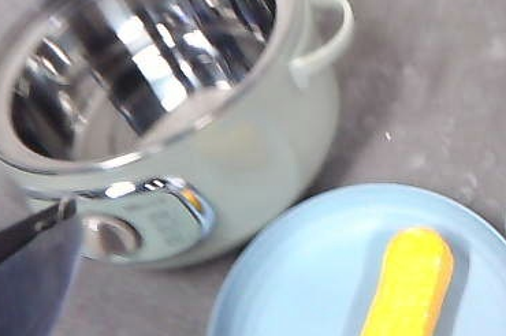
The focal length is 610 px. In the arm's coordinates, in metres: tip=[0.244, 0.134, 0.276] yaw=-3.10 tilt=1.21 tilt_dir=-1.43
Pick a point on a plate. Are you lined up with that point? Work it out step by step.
Plate: pixel (289, 318)
Going straight down, the gripper lands: below the picture
Error right in the picture ≈ -0.069 m
Error up in the picture ≈ 0.114 m
Picture right, in the arm's axes = (cos(yaw), sin(yaw)) = (cos(-3.10), sin(-3.10)) = (-0.999, -0.042)
Picture up, in the arm's axes = (-sin(yaw), cos(yaw)) = (0.042, -0.999)
Move = error right · picture right + error up · picture up = -0.069 · (-0.999, -0.042) + 0.114 · (0.042, -0.999) = (0.074, -0.111) m
Goal = tip + move = (0.244, 0.134) + (0.074, -0.111) = (0.318, 0.023) m
Length of the move = √(0.074² + (-0.111)²) = 0.133 m
Lined up (within 0.02 m)? 0.133 ≥ 0.02, so no
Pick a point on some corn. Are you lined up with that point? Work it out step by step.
Corn: pixel (398, 324)
Going straight down, the gripper lands: below the picture
Error right in the picture ≈ 0.003 m
Error up in the picture ≈ 0.085 m
Picture right, in the arm's axes = (cos(yaw), sin(yaw)) = (cos(-3.10), sin(-3.10)) = (-0.999, -0.042)
Picture up, in the arm's axes = (-sin(yaw), cos(yaw)) = (0.042, -0.999)
Move = error right · picture right + error up · picture up = 0.003 · (-0.999, -0.042) + 0.085 · (0.042, -0.999) = (0.001, -0.085) m
Goal = tip + move = (0.244, 0.134) + (0.001, -0.085) = (0.245, 0.049) m
Length of the move = √(0.001² + (-0.085)²) = 0.085 m
Lined up (within 0.02 m)? 0.085 ≥ 0.02, so no
